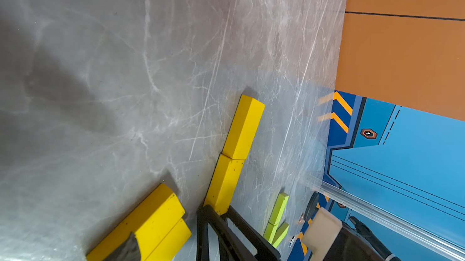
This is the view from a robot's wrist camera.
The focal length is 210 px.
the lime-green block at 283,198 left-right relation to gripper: right
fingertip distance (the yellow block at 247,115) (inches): 5
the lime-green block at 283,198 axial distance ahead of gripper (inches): 10
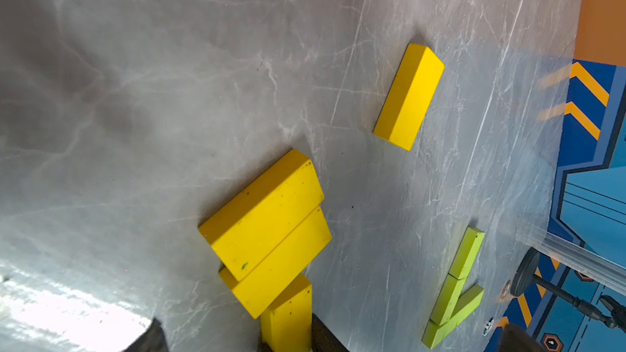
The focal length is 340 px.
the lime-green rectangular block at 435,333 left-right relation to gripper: right
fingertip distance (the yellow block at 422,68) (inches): 7
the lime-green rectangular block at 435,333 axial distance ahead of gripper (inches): 9
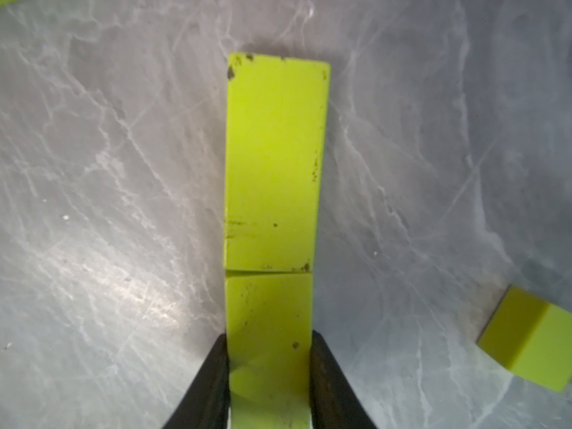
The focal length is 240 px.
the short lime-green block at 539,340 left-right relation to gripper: right
